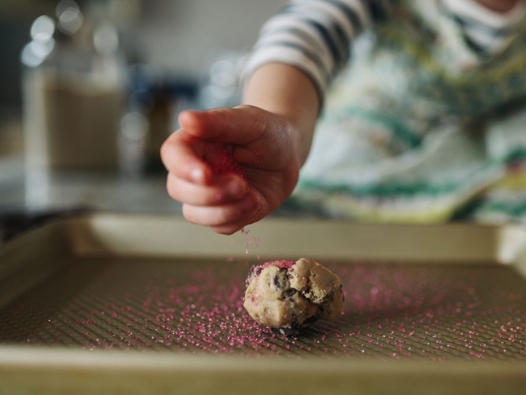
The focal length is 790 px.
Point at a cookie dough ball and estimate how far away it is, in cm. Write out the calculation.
Position in the image: (292, 293)
Endpoints: (246, 293), (342, 293)
Apparent span = 342 - 246 = 96 px
Actual span ≈ 4.1 cm
Distance = focal length * actual span / apparent span = 790 * 4.1 / 96 = 33.7 cm
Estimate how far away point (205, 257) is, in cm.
45.2
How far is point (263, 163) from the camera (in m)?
0.354
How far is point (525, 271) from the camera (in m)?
0.434
